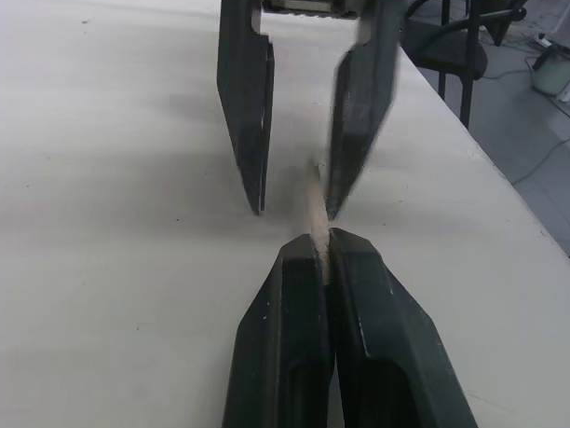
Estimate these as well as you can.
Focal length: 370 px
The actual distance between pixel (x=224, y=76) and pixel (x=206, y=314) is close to six centimetres.
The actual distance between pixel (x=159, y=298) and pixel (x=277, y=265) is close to four centimetres.
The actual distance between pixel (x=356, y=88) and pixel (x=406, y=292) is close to five centimetres.
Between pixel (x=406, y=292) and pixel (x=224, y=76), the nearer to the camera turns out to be pixel (x=406, y=292).
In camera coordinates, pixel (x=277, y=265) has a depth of eight centimetres.
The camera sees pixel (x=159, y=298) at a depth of nine centimetres.
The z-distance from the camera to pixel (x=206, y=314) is nine centimetres.
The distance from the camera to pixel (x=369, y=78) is ten centimetres.
